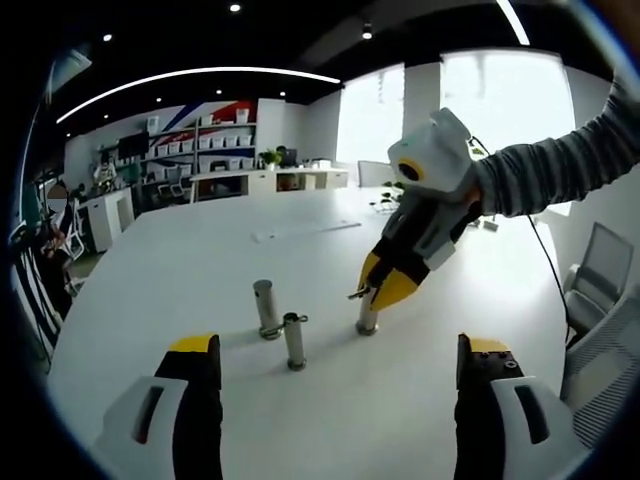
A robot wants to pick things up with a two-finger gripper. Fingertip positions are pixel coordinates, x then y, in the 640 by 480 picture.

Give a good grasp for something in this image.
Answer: [[267, 344], [324, 339]]

